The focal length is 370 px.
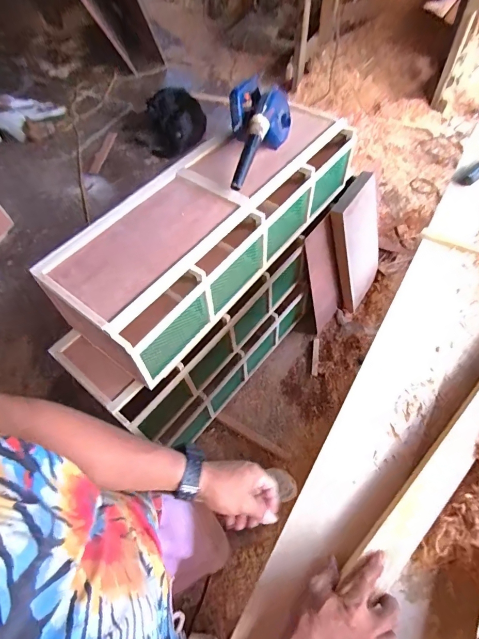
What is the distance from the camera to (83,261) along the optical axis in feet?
3.19

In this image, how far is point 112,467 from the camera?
1.487 feet

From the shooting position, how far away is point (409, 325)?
743 millimetres

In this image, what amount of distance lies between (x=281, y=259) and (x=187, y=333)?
0.48 metres

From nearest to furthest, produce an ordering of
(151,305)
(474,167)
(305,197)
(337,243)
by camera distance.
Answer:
1. (151,305)
2. (474,167)
3. (305,197)
4. (337,243)

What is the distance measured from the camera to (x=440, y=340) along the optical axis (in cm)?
72.5

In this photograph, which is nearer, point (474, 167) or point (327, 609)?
point (327, 609)

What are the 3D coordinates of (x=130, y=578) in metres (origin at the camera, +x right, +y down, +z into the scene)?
(-0.112, 0.265, 0.375)

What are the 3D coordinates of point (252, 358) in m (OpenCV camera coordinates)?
(0.056, 0.167, 1.566)

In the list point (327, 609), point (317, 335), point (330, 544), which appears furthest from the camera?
point (317, 335)

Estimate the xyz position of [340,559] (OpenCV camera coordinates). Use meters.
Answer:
(0.146, 0.348, 0.530)

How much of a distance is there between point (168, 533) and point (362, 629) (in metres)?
0.32

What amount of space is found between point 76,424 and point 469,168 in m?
1.14

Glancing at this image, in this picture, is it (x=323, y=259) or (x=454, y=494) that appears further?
(x=323, y=259)

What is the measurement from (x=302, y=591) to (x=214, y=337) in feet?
2.49

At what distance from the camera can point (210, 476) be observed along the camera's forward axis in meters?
0.50

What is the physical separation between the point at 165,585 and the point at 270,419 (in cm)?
109.1

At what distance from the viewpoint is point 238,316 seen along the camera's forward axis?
1.22m

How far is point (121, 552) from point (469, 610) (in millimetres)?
477

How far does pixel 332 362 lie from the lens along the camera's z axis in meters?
1.67

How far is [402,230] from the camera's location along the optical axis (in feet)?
7.19

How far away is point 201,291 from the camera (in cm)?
93.8

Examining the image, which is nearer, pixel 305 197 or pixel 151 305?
pixel 151 305
